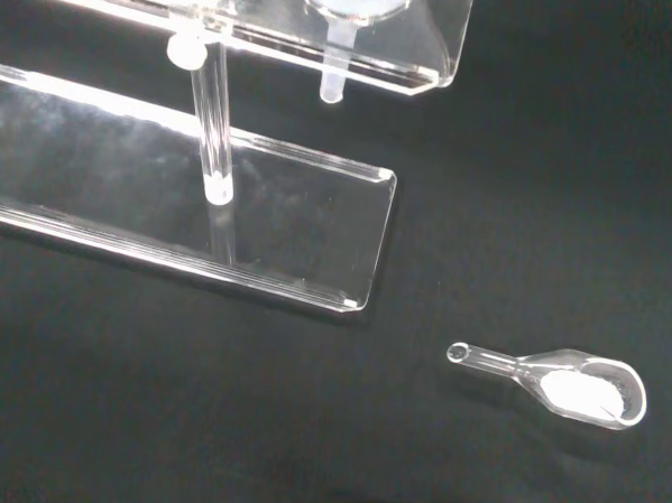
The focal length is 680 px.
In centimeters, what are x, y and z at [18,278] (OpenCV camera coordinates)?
(-16.8, 1.4, 36.7)

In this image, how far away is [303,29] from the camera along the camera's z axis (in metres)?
0.230

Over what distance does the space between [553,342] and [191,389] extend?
0.661 ft

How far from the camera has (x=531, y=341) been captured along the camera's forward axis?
1.270 feet

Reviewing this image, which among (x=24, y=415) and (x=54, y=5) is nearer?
(x=24, y=415)

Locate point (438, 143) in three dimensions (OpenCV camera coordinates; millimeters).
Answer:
(65, -69, 439)

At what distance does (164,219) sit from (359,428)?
16.0 centimetres

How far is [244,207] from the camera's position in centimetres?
40.0

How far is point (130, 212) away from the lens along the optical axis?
0.390 metres

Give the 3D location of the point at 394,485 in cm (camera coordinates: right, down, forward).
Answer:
(2.9, 11.8, 34.4)

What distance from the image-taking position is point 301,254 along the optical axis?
0.391 metres

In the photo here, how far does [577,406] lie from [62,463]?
0.264 metres

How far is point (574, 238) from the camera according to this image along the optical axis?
0.420m

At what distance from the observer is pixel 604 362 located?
368 mm

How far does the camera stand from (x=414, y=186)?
423 mm

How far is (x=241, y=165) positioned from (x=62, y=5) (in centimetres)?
16.6

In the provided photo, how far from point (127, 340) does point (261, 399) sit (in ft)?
0.252

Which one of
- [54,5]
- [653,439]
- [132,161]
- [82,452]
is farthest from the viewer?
[54,5]

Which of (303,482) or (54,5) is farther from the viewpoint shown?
(54,5)

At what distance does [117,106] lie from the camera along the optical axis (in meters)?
0.419

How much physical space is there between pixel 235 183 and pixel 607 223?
230 millimetres

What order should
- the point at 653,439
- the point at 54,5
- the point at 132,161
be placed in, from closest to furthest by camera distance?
1. the point at 653,439
2. the point at 132,161
3. the point at 54,5

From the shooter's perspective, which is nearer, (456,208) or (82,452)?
(82,452)
